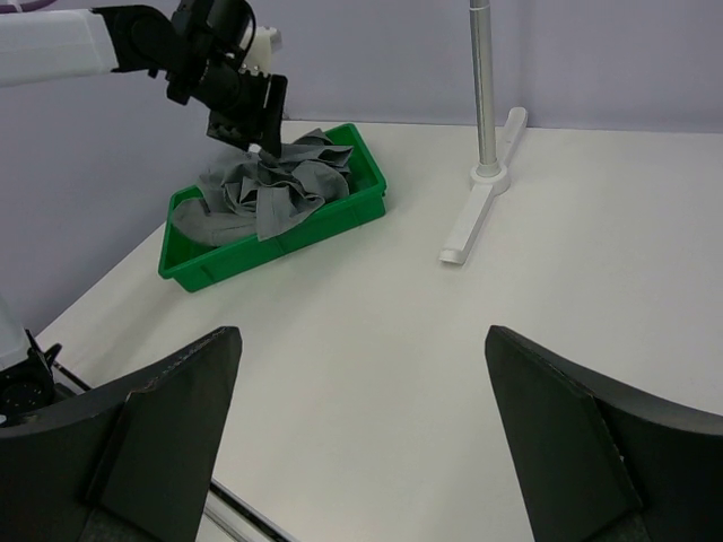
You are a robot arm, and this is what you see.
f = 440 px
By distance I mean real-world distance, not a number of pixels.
distance from the spot at (503, 215) to the spot at (372, 404) is roughly 32.9 cm
In camera coordinates, the spot at (444, 315) has a depth of 53.5 cm.
In this photo, of the spot at (503, 215) and the spot at (372, 404), the one closer to the camera is the spot at (372, 404).
Along the camera's viewing axis, the spot at (629, 451) is 6.9 cm out.
